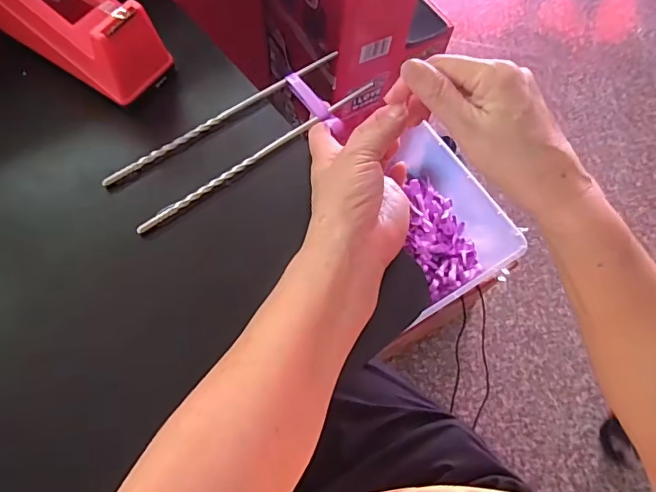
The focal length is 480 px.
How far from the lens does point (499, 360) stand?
3.633 feet

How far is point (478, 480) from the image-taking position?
47.4cm

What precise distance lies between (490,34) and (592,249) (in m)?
1.531

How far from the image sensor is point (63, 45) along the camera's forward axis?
0.362 m

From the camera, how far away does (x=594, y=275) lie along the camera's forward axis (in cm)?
29.8

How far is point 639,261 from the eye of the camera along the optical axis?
0.287m

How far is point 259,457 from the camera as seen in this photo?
0.246m

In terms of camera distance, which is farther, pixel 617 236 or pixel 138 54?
pixel 138 54

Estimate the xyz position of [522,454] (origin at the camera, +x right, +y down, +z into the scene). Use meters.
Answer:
(0.412, 0.440, 1.035)

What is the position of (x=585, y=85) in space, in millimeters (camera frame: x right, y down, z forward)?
(812, -507, 1502)

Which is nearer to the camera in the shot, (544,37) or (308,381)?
(308,381)

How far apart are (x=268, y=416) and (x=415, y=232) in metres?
0.576

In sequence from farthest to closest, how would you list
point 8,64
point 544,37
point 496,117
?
point 544,37
point 8,64
point 496,117

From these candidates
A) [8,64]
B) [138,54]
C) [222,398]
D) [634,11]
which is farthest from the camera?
[634,11]

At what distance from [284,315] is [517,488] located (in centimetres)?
35.0

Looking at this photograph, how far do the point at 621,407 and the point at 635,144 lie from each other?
133.1cm

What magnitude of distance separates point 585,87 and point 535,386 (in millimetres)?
971

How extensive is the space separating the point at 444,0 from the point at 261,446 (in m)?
1.742

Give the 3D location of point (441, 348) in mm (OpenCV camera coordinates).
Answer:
(261, 233, 1109)

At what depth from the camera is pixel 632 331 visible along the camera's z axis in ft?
1.016

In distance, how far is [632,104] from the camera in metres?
1.478

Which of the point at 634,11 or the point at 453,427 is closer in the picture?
the point at 453,427

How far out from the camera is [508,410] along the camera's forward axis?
1.067m
